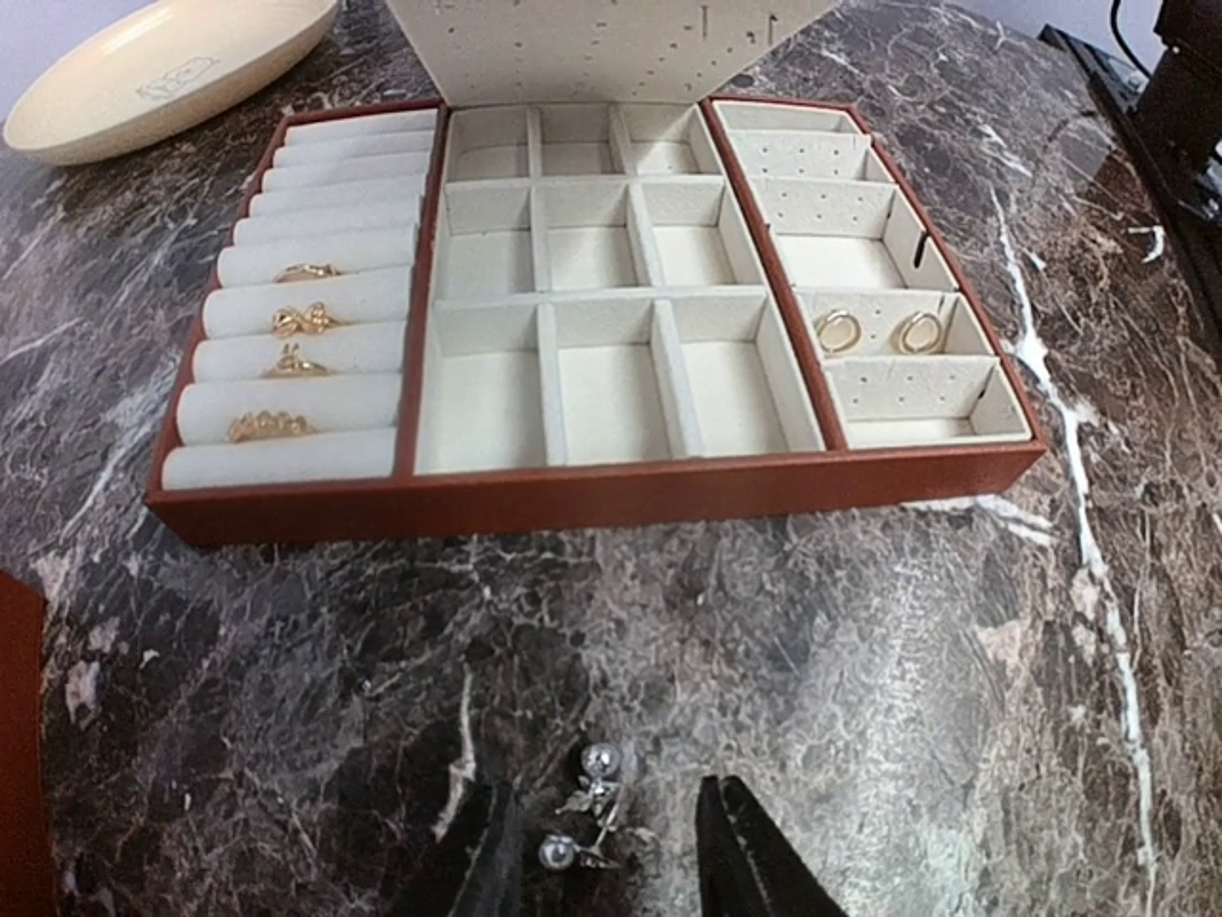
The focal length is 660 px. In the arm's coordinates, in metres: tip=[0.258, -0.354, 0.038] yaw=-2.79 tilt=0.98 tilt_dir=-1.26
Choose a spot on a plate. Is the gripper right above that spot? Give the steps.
Plate: pixel (172, 65)
Spot straight below the gripper: (600, 813)
Gap right in the picture ~ -0.239 m
Gap up in the picture ~ 0.332 m
Picture right, in the arm's axes = (cos(yaw), sin(yaw)) = (cos(-2.79), sin(-2.79)) = (-0.939, -0.344)
Picture up, in the arm's axes = (-sin(yaw), cos(yaw)) = (0.344, -0.939)
Move = gap right * picture right + gap up * picture up = -0.239 * (-0.939, -0.344) + 0.332 * (0.344, -0.939) = (0.339, -0.230) m
Goal = tip + move = (0.258, -0.354) + (0.339, -0.230) = (0.597, -0.584) m
Length of the move = sqrt(0.339**2 + (-0.230)**2) = 0.410 m
Lined up (within 0.02 m)? 0.410 >= 0.02, so no
